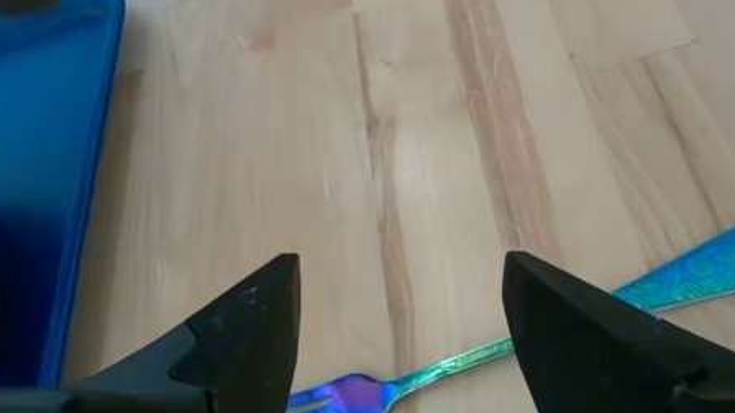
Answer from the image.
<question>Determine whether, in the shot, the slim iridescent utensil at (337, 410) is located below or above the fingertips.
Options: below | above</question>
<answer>below</answer>
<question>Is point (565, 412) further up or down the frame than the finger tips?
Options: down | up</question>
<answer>down</answer>
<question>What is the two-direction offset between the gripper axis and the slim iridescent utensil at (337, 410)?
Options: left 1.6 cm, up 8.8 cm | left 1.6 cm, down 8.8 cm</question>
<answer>left 1.6 cm, down 8.8 cm</answer>
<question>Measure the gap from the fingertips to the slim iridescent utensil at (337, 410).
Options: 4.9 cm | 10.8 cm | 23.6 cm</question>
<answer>10.8 cm</answer>
